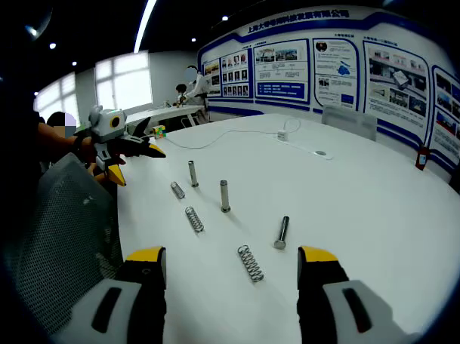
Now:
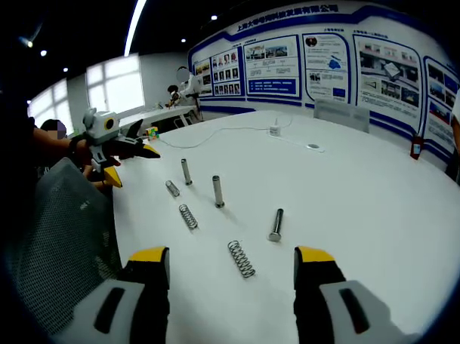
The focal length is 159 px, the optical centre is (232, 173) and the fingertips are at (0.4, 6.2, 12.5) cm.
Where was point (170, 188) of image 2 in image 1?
[175, 189]
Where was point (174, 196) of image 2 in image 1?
[179, 198]
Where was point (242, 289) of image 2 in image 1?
[248, 293]
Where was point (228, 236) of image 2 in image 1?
[233, 241]
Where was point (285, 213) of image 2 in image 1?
[290, 221]
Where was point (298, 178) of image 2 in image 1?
[304, 185]
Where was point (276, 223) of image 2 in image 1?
[282, 231]
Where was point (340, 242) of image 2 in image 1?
[344, 249]
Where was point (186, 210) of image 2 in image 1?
[192, 213]
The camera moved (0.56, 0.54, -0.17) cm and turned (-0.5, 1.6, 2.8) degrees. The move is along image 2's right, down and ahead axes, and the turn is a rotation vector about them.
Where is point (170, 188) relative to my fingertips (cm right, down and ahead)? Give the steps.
Same point in image 1: (175, 189)
Lens distortion: small
Without the rotation = (175, 189) rotated by (0.5, -1.6, -2.8) degrees = (171, 191)
Shift in y = 191 − 188 = 3 px, too small to triangulate
Depth ≈ 32.2 cm
Right of the camera ≈ -13.3 cm
Down from the camera ≈ 3.1 cm
Offset = (right, down, depth) − fingertips = (-13.3, 3.1, 32.2) − (0.4, 6.2, 12.5) = (-13.7, -3.1, 19.7) cm
If I closed now, would that point be between the fingertips? no
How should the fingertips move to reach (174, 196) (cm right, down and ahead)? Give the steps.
Same point in image 1: (179, 198)
Lens distortion: small
Without the rotation = (179, 198) rotated by (0.5, -1.6, -2.8) degrees = (175, 200)
Shift in y = 200 − 196 = 4 px, too small to triangulate
Depth ≈ 30.7 cm
Right of the camera ≈ -11.7 cm
Down from the camera ≈ 4.6 cm
Offset = (right, down, depth) − fingertips = (-11.7, 4.6, 30.7) − (0.4, 6.2, 12.5) = (-12.1, -1.6, 18.2) cm
If I closed now, would that point be between the fingertips? no
